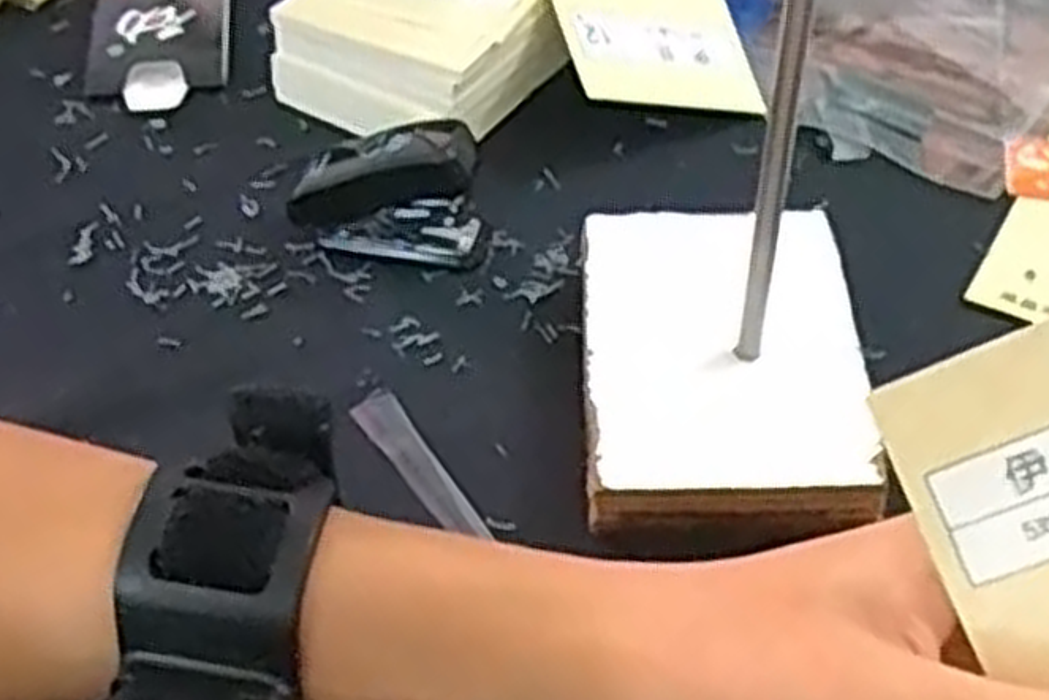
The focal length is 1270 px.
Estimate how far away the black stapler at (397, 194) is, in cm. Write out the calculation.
Edges: (288, 215), (478, 216)
Real size: about 5.5 cm
Size in the image = sqrt((478 - 288)^2 + (216 - 215)^2) = 190 px
Distance = focal length * real size / size in the image = 1270 * 5.5 / 190 = 36.8 cm
